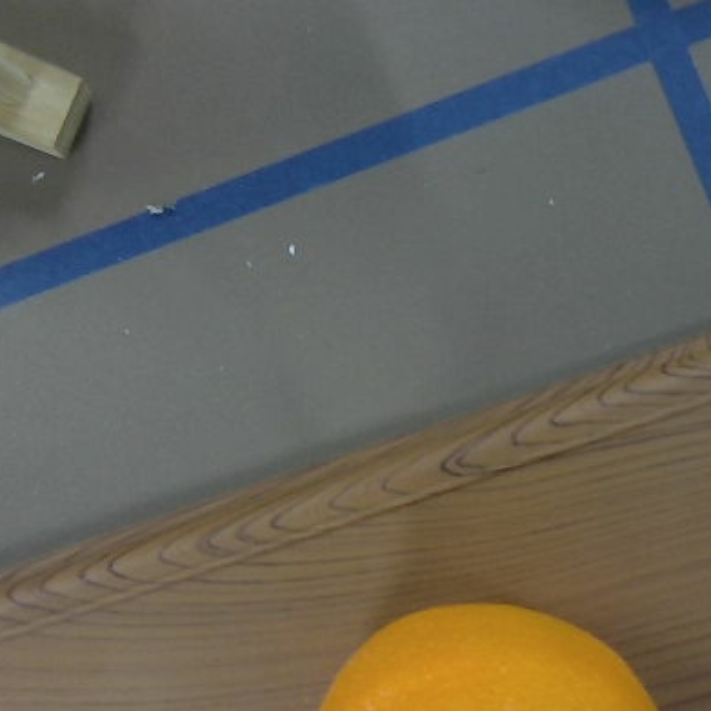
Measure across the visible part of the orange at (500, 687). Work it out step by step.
Actual span ≈ 6.1 cm
Endpoints: (331, 687), (644, 687)
Apparent span = 644 - 331 = 313 px
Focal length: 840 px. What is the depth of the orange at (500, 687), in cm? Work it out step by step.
Distance from the camera = focal length * actual span / apparent span = 840 * 6.1 / 313 = 16.4 cm
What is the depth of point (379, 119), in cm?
21.6
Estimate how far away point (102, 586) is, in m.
0.196
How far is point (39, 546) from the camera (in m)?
0.210
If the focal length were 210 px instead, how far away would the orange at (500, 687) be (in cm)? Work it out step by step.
Distance from the camera = focal length * actual span / apparent span = 210 * 6.1 / 313 = 4.1 cm
